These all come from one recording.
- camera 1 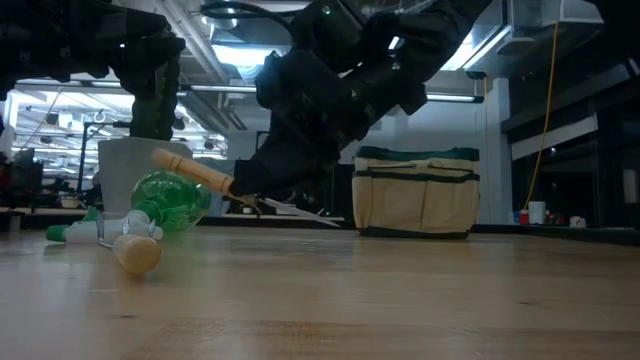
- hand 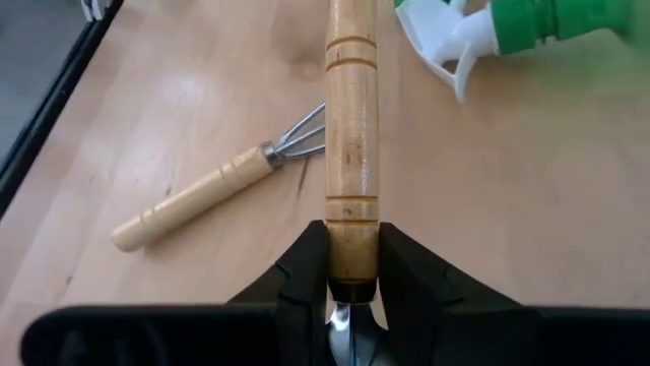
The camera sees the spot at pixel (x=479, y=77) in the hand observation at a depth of 17.6 centimetres.
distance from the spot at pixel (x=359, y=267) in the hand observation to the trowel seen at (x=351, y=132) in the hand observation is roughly 4.0 centimetres
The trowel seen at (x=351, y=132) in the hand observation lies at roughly 10.2 centimetres from the camera.
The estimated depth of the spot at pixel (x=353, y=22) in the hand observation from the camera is 10.9 centimetres.
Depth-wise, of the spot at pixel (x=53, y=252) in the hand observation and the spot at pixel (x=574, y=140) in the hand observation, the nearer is the spot at pixel (x=574, y=140) in the hand observation.
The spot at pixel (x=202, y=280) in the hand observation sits 16.9 centimetres from the camera.
